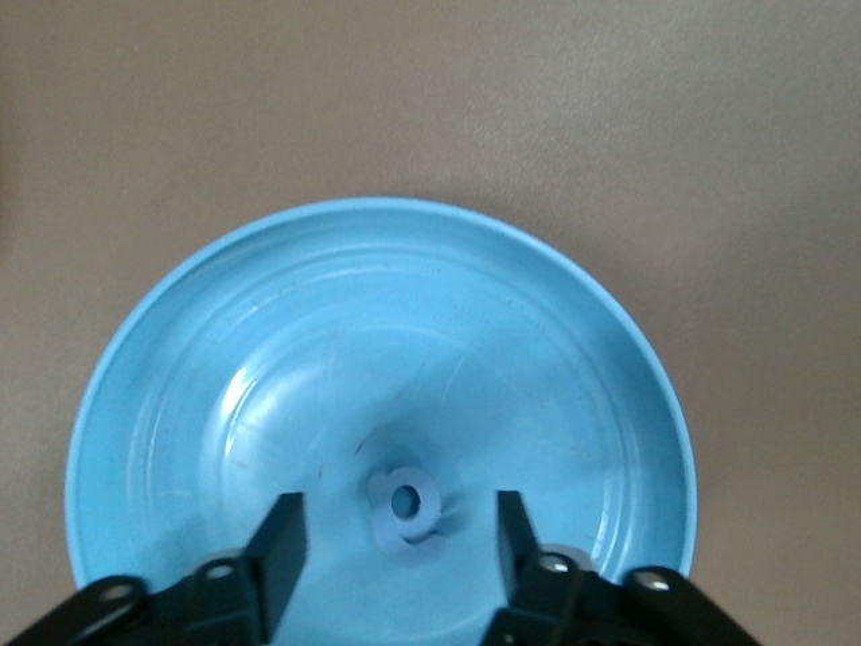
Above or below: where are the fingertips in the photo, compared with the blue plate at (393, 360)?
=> Below
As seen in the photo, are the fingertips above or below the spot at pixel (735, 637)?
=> Above
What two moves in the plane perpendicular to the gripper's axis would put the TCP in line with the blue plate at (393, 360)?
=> Left by 0.3 centimetres and up by 4.6 centimetres
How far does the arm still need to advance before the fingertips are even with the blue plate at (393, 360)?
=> 1.9 centimetres
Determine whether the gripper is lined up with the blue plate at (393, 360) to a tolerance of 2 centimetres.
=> No
